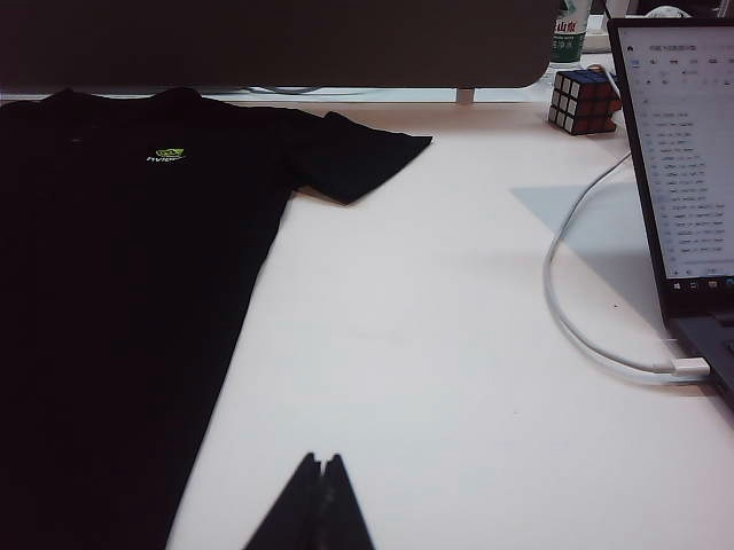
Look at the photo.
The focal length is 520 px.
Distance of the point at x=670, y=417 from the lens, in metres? 0.268 metres
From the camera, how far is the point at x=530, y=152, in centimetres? 57.0 centimetres
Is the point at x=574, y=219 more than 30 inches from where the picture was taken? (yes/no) no
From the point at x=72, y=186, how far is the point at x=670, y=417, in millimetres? 498 millimetres
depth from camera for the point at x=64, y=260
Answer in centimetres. 37.5 centimetres
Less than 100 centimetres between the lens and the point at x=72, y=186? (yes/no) yes
